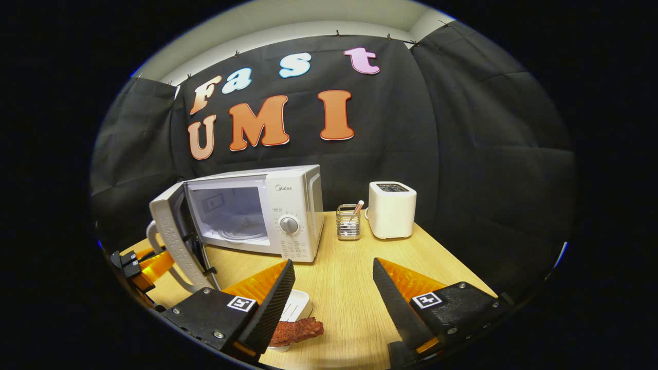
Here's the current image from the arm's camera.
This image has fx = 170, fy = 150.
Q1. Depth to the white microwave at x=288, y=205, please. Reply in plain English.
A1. Roughly 32.4 cm from the viewpoint.

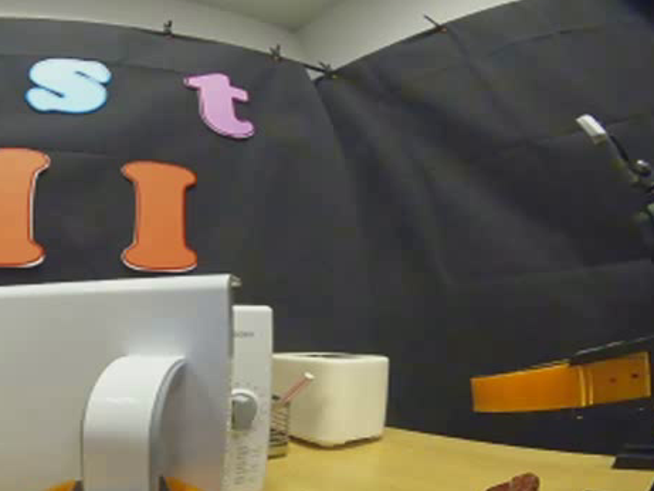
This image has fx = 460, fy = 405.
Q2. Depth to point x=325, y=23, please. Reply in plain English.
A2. Roughly 263.1 cm from the viewpoint.

